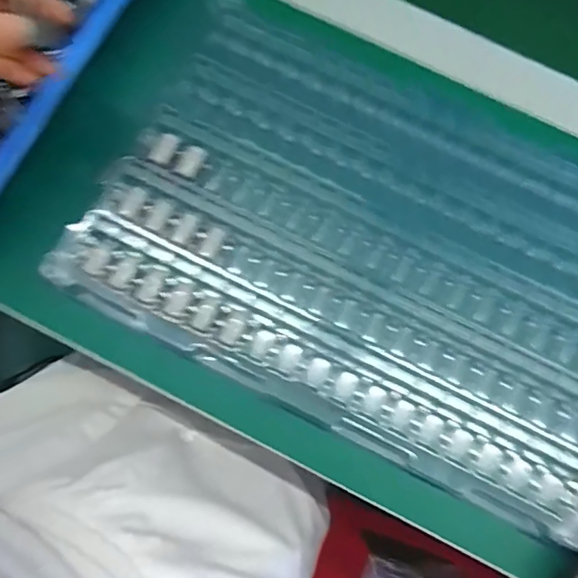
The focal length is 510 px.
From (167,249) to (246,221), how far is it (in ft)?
0.178

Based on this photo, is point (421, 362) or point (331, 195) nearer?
point (421, 362)

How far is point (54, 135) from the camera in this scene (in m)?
0.369

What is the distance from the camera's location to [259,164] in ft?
1.187

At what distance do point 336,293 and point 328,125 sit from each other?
0.124 metres

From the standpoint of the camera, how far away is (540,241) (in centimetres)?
33.4

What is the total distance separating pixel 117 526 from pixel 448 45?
434 mm

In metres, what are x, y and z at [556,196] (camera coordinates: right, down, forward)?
(0.184, -0.063, 0.341)

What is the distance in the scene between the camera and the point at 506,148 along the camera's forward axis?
0.349 metres

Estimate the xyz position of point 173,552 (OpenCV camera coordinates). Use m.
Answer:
(-0.088, 0.203, 0.389)

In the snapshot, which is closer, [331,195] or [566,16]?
[331,195]

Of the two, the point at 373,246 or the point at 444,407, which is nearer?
the point at 444,407

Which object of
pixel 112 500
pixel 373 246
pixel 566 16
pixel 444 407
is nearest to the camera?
pixel 444 407

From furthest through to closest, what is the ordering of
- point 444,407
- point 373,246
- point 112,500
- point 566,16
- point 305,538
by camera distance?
1. point 566,16
2. point 305,538
3. point 112,500
4. point 373,246
5. point 444,407

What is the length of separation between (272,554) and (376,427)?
0.710 feet

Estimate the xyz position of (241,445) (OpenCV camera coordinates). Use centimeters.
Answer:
(-4.5, 15.1, 48.9)

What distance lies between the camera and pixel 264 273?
1.110ft

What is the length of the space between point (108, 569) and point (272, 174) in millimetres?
299

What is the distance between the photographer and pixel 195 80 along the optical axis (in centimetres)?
38.1

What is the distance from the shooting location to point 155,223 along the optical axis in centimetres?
35.1

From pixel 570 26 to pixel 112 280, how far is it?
2.291ft

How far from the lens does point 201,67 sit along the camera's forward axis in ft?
1.253

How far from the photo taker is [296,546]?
47.0 centimetres
